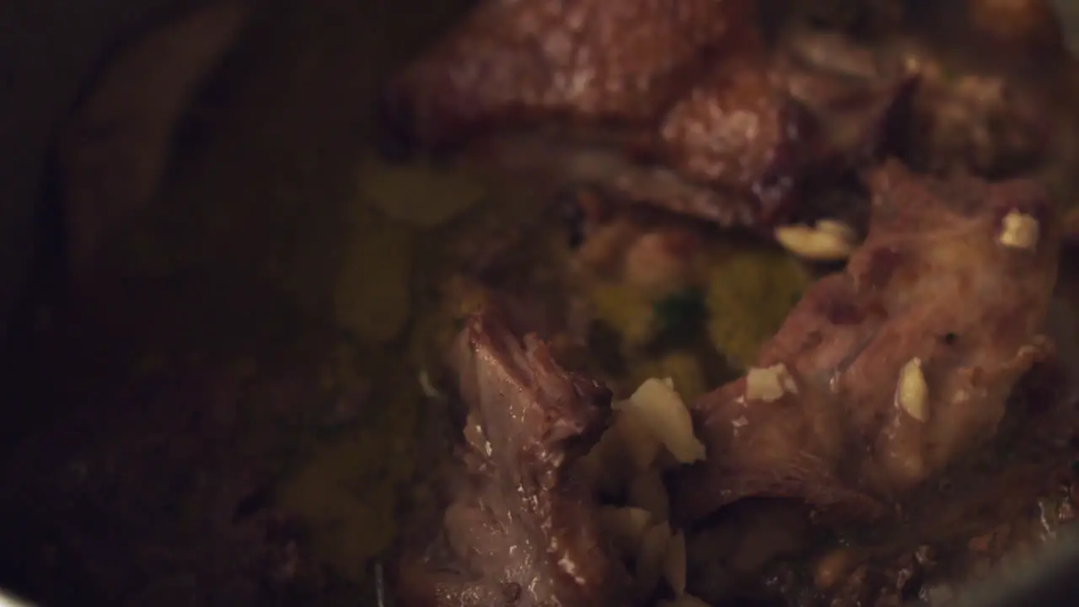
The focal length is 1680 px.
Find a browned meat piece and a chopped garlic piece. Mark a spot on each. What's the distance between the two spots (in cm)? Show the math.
Browned meat piece: pixel (888, 352), depth ≈ 25.9 cm
Chopped garlic piece: pixel (662, 421), depth ≈ 25.4 cm
Offset in the image plane ≈ 3.7 cm
Depth offset = 25.9 - 25.4 = 0.5 cm
Straight-line distance = sqrt(offset in the image plane^2 + depth offset^2) = sqrt(3.7^2 + 0.5^2) = 3.7 cm
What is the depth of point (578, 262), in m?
0.29
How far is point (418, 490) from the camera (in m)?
0.27
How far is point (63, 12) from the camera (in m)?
0.28
